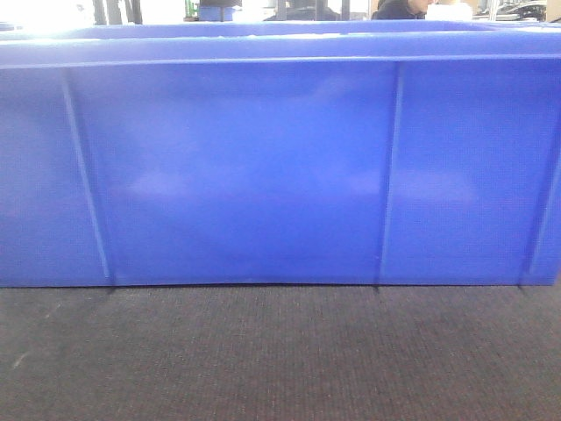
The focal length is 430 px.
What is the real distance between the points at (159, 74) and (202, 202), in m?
0.082
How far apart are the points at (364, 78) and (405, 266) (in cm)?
13.4
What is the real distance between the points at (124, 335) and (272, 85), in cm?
18.2
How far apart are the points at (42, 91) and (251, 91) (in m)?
0.127
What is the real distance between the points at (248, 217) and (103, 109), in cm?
11.3
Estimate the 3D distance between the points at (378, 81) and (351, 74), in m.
0.017
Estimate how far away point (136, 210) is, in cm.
29.2
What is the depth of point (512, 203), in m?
0.285
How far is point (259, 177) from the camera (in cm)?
27.8
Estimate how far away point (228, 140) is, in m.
0.267
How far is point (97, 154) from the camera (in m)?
0.277
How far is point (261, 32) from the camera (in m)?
0.551
